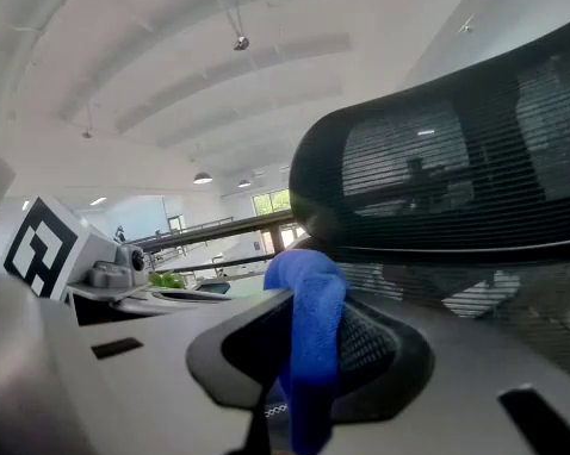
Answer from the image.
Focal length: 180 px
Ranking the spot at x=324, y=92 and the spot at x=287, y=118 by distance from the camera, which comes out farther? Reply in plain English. It's the spot at x=287, y=118.
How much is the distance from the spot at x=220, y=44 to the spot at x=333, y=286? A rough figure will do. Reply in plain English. 360 cm or so.
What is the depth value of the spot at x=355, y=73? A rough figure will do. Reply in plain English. Its depth is about 249 cm.
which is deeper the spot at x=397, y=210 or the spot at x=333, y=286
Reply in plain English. It's the spot at x=397, y=210.
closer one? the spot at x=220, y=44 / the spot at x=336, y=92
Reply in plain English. The spot at x=220, y=44, by the look of it.
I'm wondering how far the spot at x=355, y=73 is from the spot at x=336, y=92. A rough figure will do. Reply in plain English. They're about 110 cm apart.
